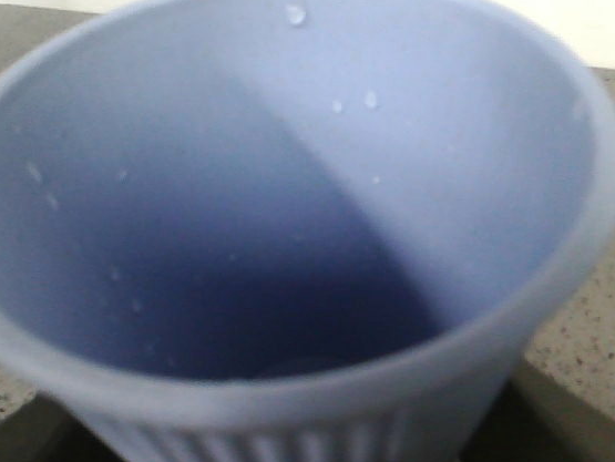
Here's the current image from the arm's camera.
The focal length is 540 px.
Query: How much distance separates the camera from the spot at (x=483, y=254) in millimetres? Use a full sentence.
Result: The z-distance from the camera to the spot at (x=483, y=254) is 96 mm.
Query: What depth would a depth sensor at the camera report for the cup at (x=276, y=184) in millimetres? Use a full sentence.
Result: Along the camera's viewing axis, the cup at (x=276, y=184) is 118 mm out.
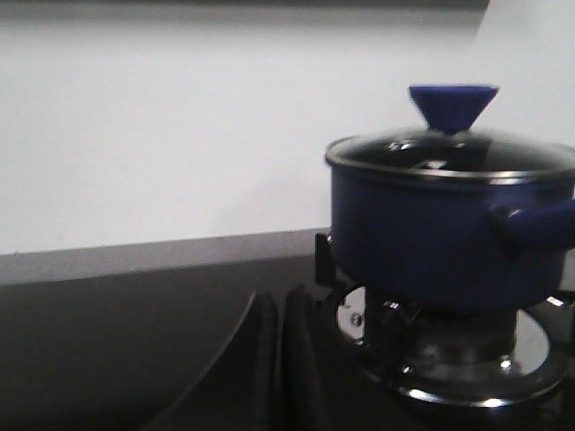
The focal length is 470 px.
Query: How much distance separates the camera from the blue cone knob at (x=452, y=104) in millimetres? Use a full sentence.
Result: The z-distance from the camera to the blue cone knob at (x=452, y=104) is 304 mm.
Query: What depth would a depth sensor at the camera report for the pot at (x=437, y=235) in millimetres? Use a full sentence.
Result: Along the camera's viewing axis, the pot at (x=437, y=235) is 275 mm out.
